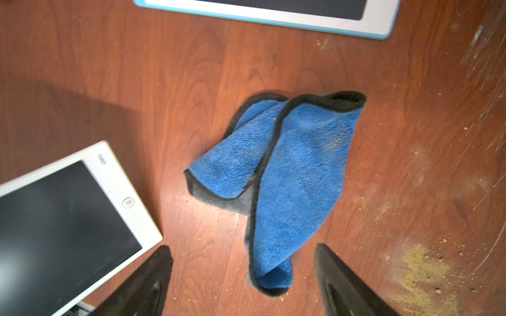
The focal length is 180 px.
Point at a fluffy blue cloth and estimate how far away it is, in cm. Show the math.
Pixel: (271, 174)
Edge pixels: (219, 143), (334, 204)
Apparent size = √((334 - 219)² + (204 - 143)²) = 130 px
Real size ≈ 13.5 cm
Distance from the camera = focal length · real size / apparent size = 180 · 13.5 / 130 = 18.7 cm
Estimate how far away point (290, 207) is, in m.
0.188
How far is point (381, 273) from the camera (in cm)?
22.9
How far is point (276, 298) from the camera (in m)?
0.258
